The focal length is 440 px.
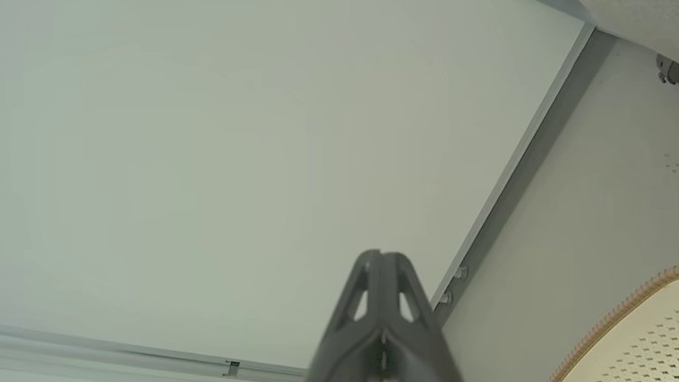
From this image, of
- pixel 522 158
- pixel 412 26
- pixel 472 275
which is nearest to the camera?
pixel 412 26

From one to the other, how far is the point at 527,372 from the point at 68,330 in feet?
3.478

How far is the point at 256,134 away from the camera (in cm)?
82.9

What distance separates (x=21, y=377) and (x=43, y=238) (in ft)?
1.062

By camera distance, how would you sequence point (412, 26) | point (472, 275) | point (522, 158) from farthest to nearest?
point (472, 275)
point (522, 158)
point (412, 26)

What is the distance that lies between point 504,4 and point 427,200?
1.204ft

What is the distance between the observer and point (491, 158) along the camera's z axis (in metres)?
0.855

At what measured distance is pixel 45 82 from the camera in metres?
0.775

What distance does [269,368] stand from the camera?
3.739 feet

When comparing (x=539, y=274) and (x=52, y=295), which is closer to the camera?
(x=539, y=274)

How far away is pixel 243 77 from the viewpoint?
30.77 inches

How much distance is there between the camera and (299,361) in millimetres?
1135

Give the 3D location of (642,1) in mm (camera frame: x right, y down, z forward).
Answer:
(208, -131, 302)

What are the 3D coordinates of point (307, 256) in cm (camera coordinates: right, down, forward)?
(-6.9, 14.4, 96.5)

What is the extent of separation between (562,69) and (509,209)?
31.7 cm

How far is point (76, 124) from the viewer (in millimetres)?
809

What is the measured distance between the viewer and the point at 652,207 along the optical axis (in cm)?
60.2

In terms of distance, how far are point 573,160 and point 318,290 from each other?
0.605 m

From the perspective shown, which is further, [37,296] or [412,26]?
[37,296]

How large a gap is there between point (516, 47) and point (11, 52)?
81.9 centimetres

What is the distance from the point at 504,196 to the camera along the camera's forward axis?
988 mm

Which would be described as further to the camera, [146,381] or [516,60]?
[146,381]

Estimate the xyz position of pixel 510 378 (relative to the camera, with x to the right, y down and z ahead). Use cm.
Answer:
(33.9, 36.7, 79.5)
